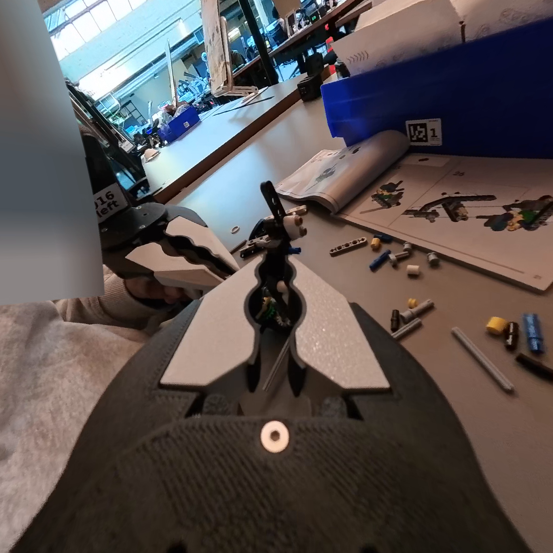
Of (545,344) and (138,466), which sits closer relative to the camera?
(138,466)

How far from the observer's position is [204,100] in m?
4.648

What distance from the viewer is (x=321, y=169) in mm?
364

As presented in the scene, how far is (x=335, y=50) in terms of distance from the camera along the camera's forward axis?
0.263 meters

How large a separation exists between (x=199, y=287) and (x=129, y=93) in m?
6.290

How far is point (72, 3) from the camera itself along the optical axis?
3760mm

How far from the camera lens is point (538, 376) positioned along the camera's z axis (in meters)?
0.120

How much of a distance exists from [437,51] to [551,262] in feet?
0.637

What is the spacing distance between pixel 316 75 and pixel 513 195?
0.680m

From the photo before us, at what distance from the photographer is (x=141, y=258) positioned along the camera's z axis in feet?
0.638

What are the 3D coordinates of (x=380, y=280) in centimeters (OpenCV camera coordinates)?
(9.0, 0.3, 20.0)

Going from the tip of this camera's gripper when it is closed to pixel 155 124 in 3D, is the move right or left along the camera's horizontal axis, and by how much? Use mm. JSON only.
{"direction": "left", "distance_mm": 908}

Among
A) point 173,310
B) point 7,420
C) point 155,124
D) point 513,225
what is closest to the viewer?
point 7,420

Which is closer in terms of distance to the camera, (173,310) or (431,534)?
(431,534)

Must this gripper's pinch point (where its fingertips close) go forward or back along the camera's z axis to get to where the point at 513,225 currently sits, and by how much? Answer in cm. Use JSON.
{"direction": "forward", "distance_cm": 2.0}

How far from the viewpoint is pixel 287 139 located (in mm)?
563

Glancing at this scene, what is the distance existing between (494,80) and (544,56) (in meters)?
0.029

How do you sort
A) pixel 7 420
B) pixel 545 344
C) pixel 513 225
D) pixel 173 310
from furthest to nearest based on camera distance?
pixel 173 310 > pixel 513 225 > pixel 7 420 > pixel 545 344

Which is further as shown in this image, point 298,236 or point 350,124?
point 350,124

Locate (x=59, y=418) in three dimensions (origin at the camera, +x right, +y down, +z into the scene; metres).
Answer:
(-0.150, 0.098, 0.161)

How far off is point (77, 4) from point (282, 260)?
269.14 inches

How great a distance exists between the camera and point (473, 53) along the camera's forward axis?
0.179 m

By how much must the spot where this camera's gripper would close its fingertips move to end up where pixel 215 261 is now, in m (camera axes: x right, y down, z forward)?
(-0.050, 0.002, 0.038)

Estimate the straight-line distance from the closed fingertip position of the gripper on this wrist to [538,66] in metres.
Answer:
0.223

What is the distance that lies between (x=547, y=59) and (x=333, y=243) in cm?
18.9

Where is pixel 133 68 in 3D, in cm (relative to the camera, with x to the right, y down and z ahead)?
(-273.0, -397.6, 443.9)

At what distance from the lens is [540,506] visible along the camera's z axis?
97 millimetres
